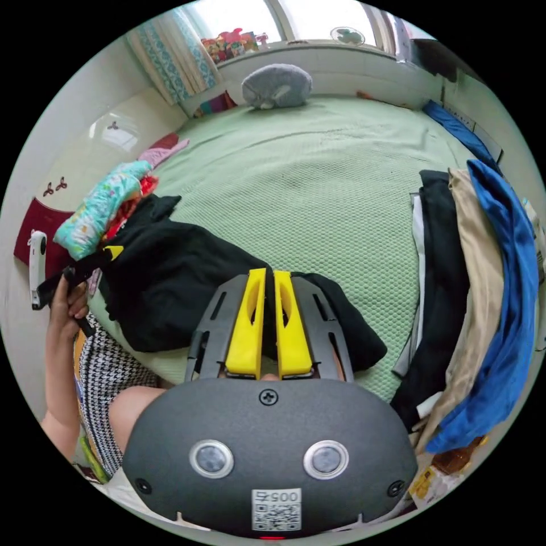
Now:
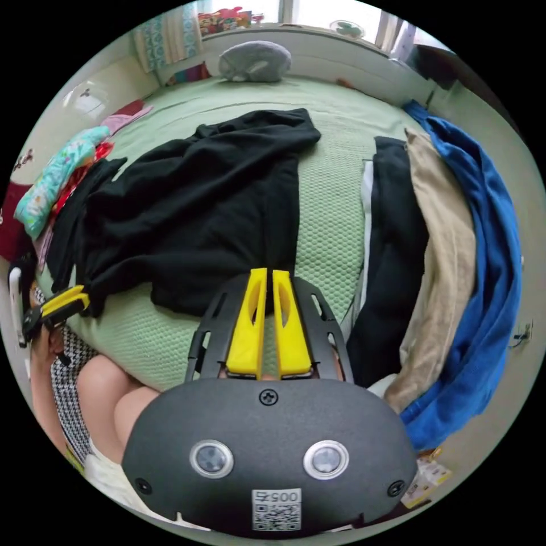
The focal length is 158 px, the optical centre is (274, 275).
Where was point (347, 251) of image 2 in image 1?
[406, 290]
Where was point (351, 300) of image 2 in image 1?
[409, 332]
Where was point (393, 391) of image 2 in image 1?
[439, 403]
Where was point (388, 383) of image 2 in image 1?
[436, 398]
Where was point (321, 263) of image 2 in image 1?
[385, 303]
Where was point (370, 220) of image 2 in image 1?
[424, 262]
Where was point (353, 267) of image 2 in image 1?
[411, 304]
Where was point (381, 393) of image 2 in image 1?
[431, 406]
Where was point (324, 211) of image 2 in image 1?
[384, 254]
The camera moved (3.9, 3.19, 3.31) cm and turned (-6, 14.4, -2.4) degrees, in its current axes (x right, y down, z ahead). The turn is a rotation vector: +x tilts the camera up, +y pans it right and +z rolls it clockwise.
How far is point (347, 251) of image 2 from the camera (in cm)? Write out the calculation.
Match in image 1: (406, 290)
Lens distortion: too large to triangulate
Estimated depth: about 15.9 cm
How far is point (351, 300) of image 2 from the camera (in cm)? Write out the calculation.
Match in image 1: (409, 332)
Lens distortion: too large to triangulate
Estimated depth: about 15.0 cm
